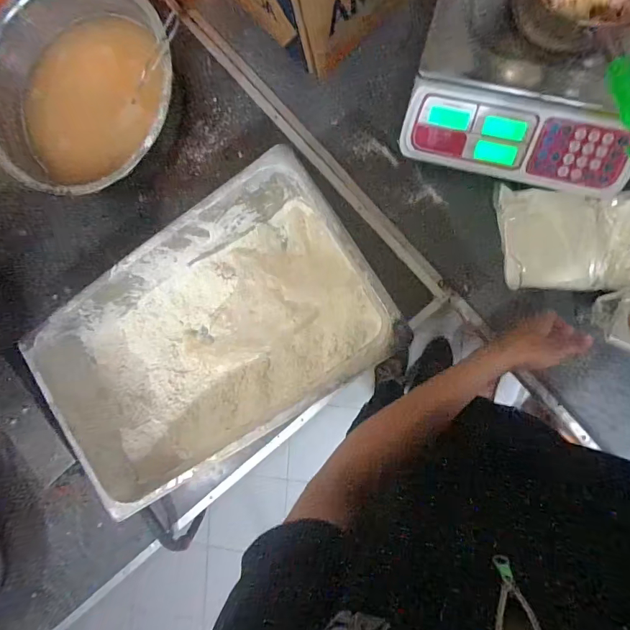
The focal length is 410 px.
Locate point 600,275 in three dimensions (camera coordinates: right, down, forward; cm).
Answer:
(40.8, -5.6, 58.3)

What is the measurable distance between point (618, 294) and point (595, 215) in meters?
0.123

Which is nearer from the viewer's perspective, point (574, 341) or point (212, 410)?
point (574, 341)

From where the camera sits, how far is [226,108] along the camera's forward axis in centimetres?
72.3

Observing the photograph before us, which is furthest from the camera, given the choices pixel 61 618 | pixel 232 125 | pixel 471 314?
pixel 61 618

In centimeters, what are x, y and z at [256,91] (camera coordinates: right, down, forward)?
(-10.2, -38.6, 71.2)

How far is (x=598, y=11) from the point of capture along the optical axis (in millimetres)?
487

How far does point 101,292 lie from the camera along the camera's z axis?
0.633 metres

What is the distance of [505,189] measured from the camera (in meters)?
0.624

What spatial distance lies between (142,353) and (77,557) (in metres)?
0.442

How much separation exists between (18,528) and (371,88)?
1030 millimetres

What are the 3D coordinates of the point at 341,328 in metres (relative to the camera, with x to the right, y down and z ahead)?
(0.045, 0.022, 0.678)

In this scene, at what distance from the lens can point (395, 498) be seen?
0.420m

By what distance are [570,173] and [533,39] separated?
0.183 metres

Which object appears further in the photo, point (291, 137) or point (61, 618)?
point (61, 618)

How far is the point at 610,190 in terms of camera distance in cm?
58.4

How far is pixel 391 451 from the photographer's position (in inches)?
17.38

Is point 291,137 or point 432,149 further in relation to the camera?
point 291,137

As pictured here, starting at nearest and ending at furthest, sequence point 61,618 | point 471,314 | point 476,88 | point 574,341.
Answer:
point 574,341
point 476,88
point 471,314
point 61,618

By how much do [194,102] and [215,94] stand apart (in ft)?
0.128

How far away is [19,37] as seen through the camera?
615mm

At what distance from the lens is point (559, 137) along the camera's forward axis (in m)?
0.570

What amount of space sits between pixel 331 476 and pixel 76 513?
632 mm
